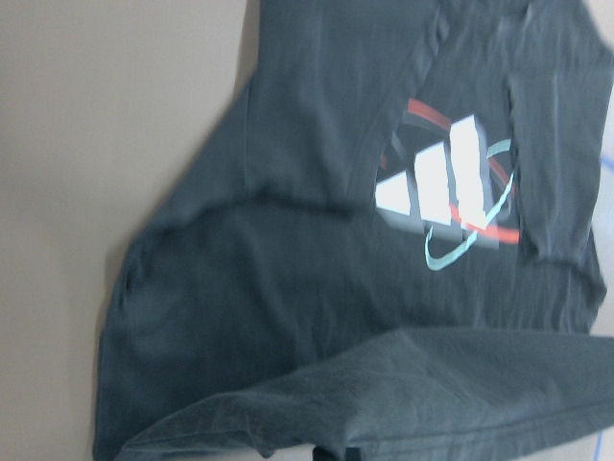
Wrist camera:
**What depth would a depth sensor at the camera report for the spot at pixel column 434, row 243 (centimetres)?**
40.1 cm

**How far off is the spot at pixel column 282, row 296 from whoever took this picture (centimetres)?**
33.2 cm

**What's the distance from my viewpoint to the spot at pixel column 117, row 289 (centimetres)?**
27.6 cm

